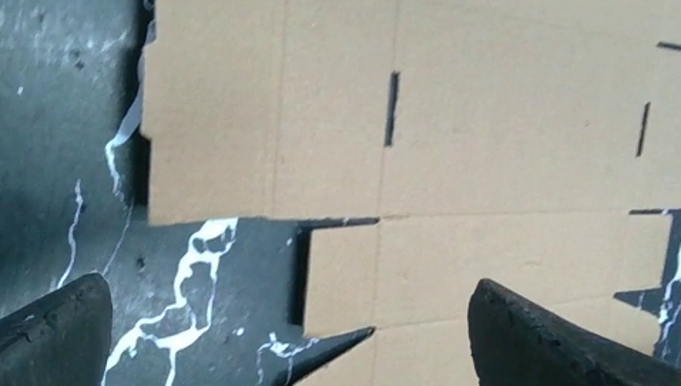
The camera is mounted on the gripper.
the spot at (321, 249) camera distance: 24.8 centimeters
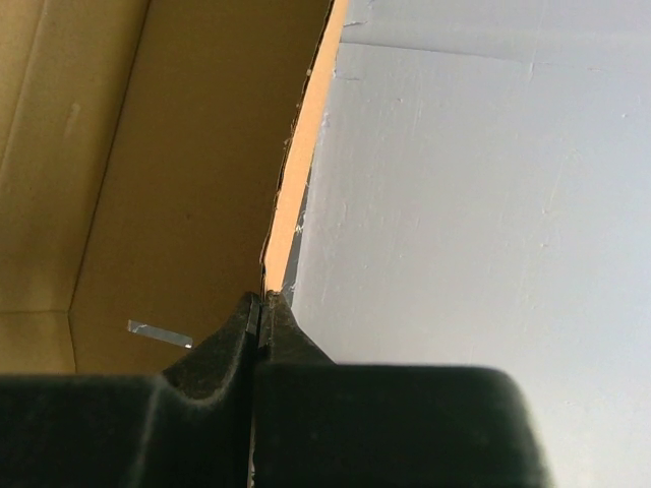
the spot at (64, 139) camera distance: 16.4 centimeters
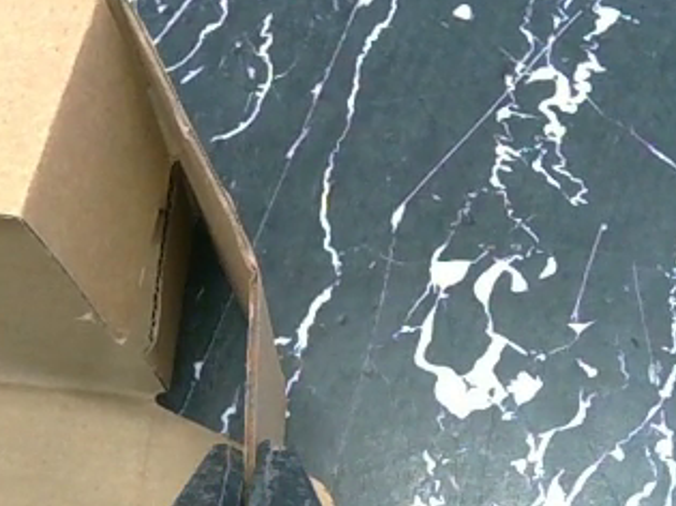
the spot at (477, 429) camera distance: 21.7 centimeters
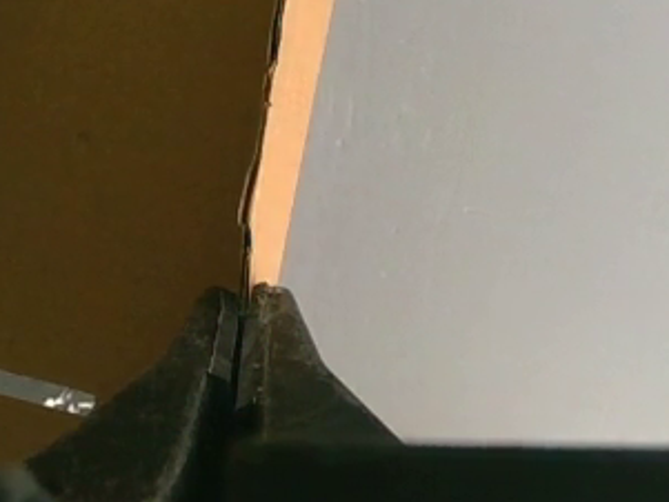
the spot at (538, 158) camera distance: 59.8 centimeters
